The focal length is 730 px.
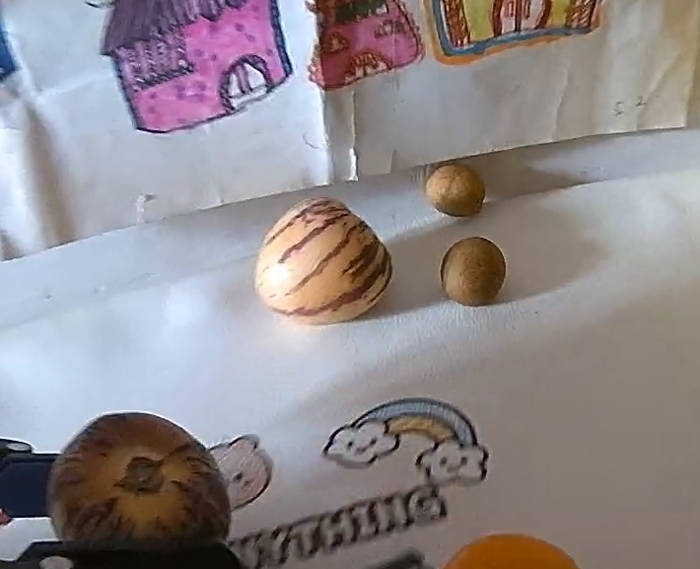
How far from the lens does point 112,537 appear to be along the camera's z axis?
16.1 cm

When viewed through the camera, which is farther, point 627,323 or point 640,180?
point 640,180

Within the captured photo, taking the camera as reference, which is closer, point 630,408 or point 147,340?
point 630,408

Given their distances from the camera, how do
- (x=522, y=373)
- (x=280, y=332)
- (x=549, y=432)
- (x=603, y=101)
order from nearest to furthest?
(x=549, y=432), (x=522, y=373), (x=280, y=332), (x=603, y=101)

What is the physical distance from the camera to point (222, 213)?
1.108 feet

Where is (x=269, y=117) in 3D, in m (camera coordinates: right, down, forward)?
(-0.036, -0.072, 0.313)

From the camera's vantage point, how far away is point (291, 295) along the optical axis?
0.285 m

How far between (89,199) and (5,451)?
0.143 meters

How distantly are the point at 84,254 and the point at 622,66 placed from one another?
0.880 ft

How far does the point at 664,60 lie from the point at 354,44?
151mm

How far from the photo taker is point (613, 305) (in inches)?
11.31

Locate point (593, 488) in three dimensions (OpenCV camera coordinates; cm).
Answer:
(7.7, 6.5, 22.1)

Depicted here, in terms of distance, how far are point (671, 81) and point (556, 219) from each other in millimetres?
95

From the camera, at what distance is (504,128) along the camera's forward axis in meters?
0.336

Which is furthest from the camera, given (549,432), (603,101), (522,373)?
(603,101)

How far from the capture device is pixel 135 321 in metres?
0.332

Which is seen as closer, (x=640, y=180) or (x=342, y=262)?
(x=342, y=262)

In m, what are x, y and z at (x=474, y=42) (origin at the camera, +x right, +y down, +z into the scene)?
(0.050, -0.107, 0.309)

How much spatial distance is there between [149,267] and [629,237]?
22.4cm

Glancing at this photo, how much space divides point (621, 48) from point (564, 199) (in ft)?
0.265

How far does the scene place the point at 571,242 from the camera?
12.79 inches

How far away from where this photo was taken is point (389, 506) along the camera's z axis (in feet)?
0.758

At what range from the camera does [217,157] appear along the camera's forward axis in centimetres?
31.8
